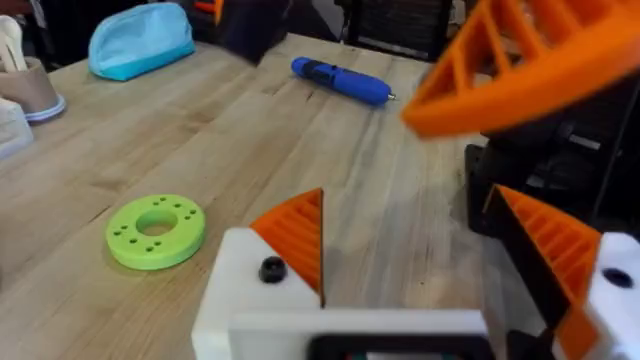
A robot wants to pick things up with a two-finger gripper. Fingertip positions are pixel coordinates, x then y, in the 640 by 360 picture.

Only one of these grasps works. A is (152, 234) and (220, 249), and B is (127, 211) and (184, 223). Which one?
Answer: A

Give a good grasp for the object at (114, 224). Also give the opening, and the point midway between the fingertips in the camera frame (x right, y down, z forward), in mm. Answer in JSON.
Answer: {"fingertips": [[103, 254], [206, 248]], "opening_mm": 90, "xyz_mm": [-150, 63, 341]}

